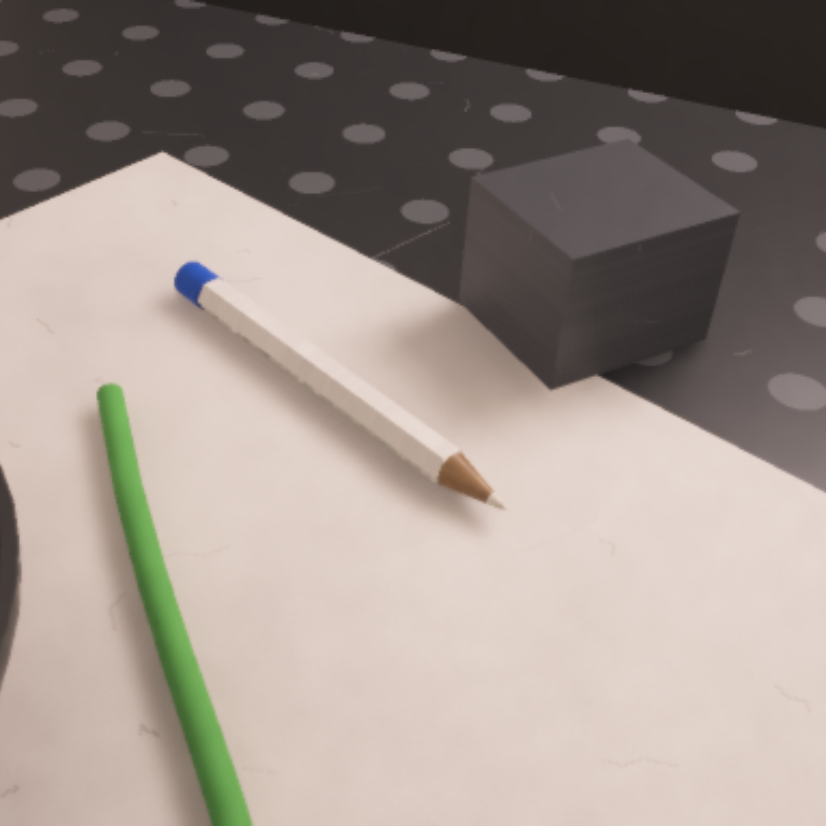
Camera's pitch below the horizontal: 40 deg
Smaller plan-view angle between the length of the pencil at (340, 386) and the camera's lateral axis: 46 deg
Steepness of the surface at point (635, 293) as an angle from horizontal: 90 deg
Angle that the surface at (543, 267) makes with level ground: 90 deg
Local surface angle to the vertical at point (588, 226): 90 deg
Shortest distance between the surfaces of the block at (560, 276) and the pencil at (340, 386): 4 cm
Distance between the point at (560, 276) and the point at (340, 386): 6 cm
